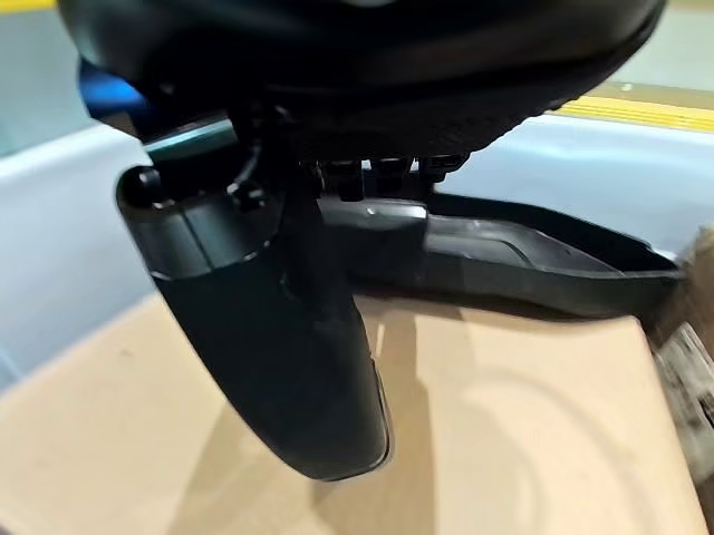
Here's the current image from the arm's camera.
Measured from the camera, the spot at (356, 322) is 0.070 meters away.
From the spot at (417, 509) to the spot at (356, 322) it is 0.064 meters.
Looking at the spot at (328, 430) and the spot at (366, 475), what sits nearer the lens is the spot at (328, 430).
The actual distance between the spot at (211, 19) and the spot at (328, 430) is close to 0.075 meters.
